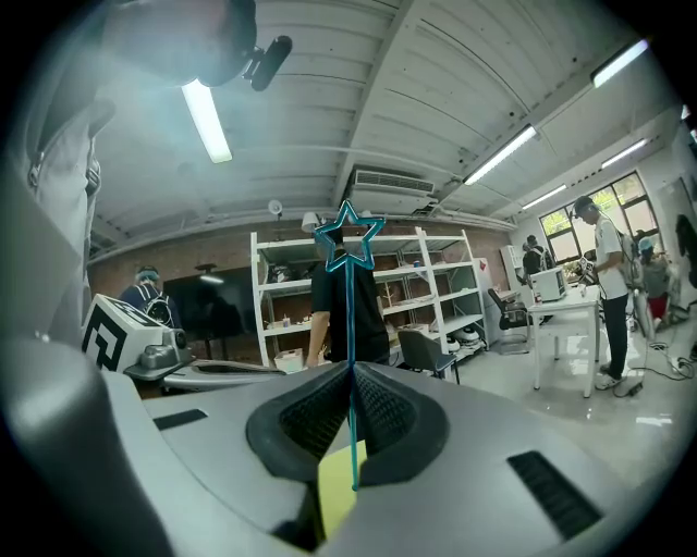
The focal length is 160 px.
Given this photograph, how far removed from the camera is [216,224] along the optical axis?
2.473 meters

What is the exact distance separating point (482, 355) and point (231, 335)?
4.442 m

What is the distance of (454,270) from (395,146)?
2.900m

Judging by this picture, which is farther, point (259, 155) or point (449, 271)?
point (449, 271)

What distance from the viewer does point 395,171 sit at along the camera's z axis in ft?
8.954

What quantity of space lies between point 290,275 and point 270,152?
1.849m

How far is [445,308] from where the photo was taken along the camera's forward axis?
3.557 meters

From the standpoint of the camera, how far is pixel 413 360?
6.144 feet

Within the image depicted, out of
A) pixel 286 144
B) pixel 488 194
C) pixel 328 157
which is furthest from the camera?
pixel 488 194

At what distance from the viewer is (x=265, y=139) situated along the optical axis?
1652 mm

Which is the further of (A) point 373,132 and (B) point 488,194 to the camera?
(B) point 488,194

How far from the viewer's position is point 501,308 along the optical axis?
98.31 inches

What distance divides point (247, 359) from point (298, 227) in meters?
2.538

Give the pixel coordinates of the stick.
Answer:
(352,326)

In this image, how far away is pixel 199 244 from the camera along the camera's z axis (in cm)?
243.9

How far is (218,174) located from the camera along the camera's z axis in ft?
6.313

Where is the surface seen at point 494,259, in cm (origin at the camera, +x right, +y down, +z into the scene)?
(514.7, -73.8, 470.5)

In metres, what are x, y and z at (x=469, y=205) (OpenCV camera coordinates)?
(3.665, -2.306, 4.118)
